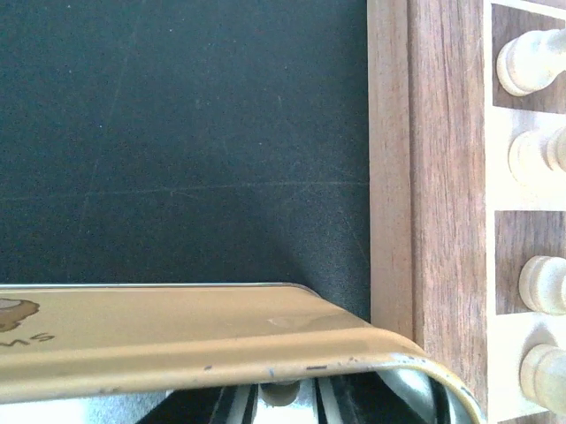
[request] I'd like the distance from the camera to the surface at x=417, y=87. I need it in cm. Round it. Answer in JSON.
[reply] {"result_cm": 9}
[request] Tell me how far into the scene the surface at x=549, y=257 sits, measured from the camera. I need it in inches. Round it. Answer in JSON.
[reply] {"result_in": 4}
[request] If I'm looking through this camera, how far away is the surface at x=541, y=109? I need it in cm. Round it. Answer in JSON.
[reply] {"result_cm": 11}
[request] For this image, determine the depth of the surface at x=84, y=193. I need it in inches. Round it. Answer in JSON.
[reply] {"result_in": 4}
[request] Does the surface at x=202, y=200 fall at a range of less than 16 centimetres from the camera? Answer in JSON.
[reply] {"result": true}
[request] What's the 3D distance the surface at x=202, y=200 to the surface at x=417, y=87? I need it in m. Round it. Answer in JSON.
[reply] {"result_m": 0.07}
